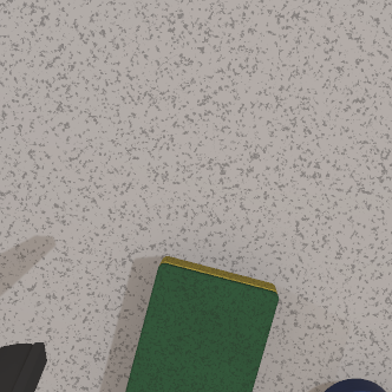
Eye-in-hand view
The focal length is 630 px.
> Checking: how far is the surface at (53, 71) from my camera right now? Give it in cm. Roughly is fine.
36 cm
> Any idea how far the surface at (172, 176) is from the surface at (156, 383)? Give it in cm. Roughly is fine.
12 cm
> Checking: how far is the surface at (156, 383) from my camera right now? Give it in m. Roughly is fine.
0.35 m
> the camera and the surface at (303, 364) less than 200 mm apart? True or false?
false
